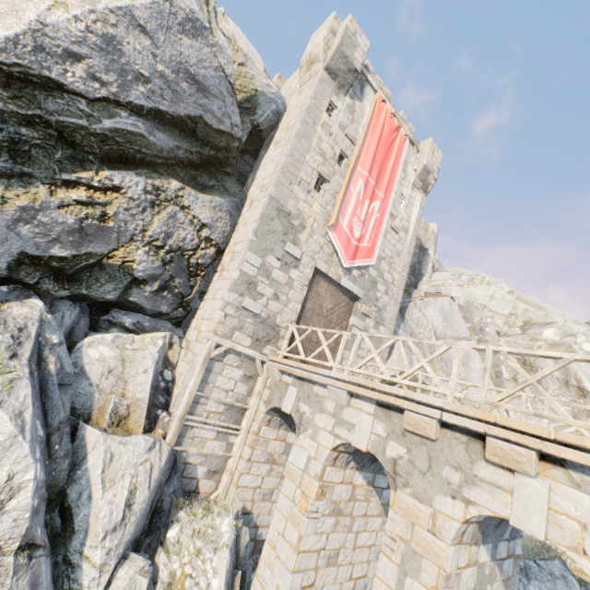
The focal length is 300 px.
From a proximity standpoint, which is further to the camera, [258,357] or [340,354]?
[258,357]

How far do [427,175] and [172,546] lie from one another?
753 inches

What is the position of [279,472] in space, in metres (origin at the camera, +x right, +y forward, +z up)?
(-0.52, 10.02, -6.03)

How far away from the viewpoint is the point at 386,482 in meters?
8.73

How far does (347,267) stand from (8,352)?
434 inches

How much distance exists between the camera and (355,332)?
7.89 metres

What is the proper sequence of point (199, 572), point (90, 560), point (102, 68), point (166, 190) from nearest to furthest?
1. point (90, 560)
2. point (199, 572)
3. point (102, 68)
4. point (166, 190)

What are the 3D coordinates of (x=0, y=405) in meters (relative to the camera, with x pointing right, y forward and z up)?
(-5.23, 5.24, -1.96)

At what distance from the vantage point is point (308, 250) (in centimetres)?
1170

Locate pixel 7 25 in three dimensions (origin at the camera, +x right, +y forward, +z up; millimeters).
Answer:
(-5666, 5820, 5320)

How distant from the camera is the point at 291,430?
10.3 metres

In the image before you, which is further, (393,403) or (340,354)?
(340,354)

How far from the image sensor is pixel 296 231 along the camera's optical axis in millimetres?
11344

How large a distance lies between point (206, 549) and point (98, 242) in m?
8.16

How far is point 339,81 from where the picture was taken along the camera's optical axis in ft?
42.0

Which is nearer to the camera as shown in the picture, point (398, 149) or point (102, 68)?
point (102, 68)

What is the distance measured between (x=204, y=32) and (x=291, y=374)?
1155 cm

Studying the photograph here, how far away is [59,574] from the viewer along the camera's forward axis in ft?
18.2

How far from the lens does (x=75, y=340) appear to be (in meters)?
8.09

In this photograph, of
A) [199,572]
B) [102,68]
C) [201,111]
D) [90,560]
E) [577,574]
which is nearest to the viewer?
[90,560]

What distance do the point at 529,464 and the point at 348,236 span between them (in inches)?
388

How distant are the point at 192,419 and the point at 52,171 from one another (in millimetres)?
7394

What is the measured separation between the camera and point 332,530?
7336mm
